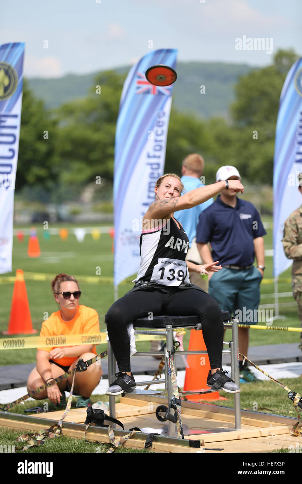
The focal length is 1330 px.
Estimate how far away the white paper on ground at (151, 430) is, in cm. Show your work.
Opposite edges: (140, 430), (162, 431)
True size ≈ 16.9 cm
Apparent size = √((162 - 140)² + (431 - 430)²) = 22 px
Depth = focal length × true size / apparent size = 1330 × 16.9 / 22 = 1021.7 cm
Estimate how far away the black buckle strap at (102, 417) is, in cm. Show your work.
Opposite edges: (84, 422), (123, 426)
True size ≈ 30.8 cm
Apparent size = √((123 - 84)² + (426 - 422)²) = 39 px
Depth = focal length × true size / apparent size = 1330 × 30.8 / 39 = 1050.4 cm
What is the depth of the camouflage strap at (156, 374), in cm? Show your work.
Opposite edges: (164, 357), (145, 389)
True size ≈ 34.0 cm
Apparent size = √((164 - 145)² + (389 - 357)²) = 37 px
Depth = focal length × true size / apparent size = 1330 × 34.0 / 37 = 1222.2 cm
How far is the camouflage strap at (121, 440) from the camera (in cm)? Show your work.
Opposite edges: (108, 432), (136, 432)
True size ≈ 19.7 cm
Apparent size = 136 - 108 = 28 px
Depth = focal length × true size / apparent size = 1330 × 19.7 / 28 = 935.8 cm
